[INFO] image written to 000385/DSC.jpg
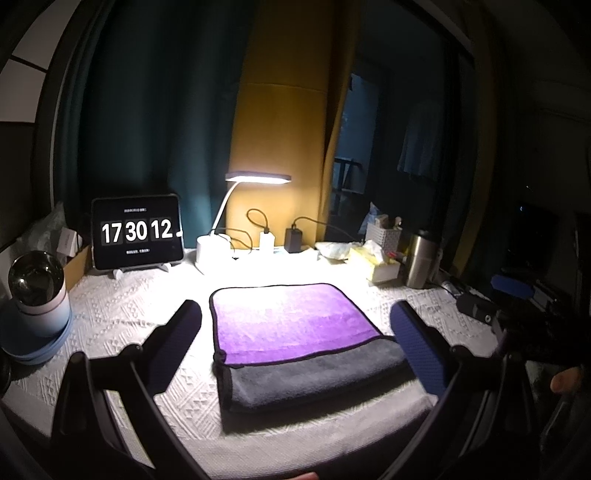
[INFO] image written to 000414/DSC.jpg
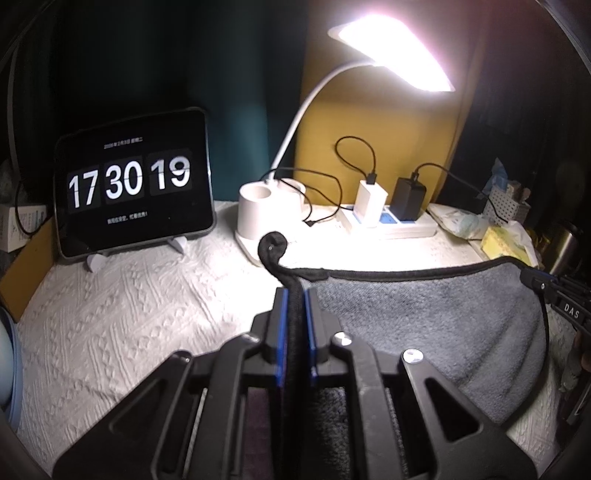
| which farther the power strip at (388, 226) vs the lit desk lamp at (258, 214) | power strip |
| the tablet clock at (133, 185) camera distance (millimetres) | 240 |
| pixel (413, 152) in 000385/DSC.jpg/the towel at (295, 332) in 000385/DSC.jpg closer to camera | towel at (295, 332) in 000385/DSC.jpg |
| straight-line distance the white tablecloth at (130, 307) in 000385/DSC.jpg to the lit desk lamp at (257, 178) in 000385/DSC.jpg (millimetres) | 363 |
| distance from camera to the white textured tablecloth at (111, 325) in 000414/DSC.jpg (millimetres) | 166 |
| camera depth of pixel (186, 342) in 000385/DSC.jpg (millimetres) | 90 |
